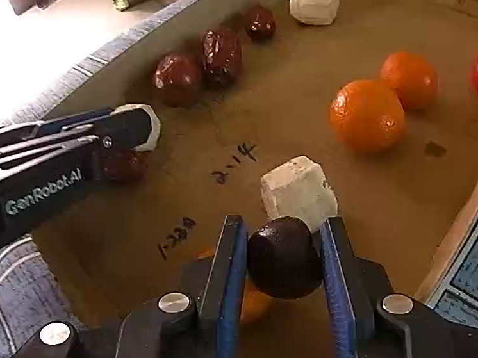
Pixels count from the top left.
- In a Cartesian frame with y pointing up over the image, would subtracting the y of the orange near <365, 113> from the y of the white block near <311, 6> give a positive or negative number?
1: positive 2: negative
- 1
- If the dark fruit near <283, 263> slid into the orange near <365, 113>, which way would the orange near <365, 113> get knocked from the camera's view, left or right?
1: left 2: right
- 2
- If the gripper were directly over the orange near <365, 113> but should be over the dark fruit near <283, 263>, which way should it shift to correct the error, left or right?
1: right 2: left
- 2
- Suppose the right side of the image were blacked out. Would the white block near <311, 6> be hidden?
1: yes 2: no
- 1
